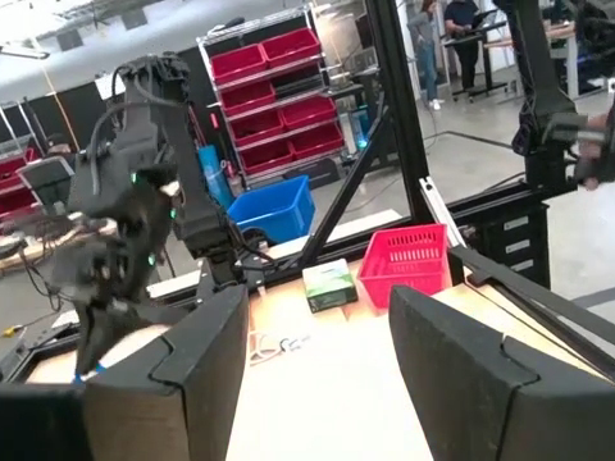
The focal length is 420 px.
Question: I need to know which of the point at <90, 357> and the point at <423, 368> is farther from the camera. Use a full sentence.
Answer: Ranking the point at <90, 357> and the point at <423, 368> by depth, the farther comes out as the point at <90, 357>.

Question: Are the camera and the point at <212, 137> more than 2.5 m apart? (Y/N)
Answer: Y

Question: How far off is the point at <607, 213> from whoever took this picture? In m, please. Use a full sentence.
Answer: The photo places the point at <607, 213> at a depth of 2.32 m.

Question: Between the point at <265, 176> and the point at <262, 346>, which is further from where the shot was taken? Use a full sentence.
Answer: Seen from the camera, of the point at <262, 346> and the point at <265, 176> the further one is the point at <265, 176>.

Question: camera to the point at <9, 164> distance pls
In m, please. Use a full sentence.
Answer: Looking through the camera, the point at <9, 164> is about 3.80 m away.

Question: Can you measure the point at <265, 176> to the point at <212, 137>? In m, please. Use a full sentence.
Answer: Measured in 3D, the distance from the point at <265, 176> to the point at <212, 137> is 0.67 m.

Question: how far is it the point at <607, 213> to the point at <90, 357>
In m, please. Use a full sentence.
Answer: The straight-line distance between the point at <607, 213> and the point at <90, 357> is 2.66 m.

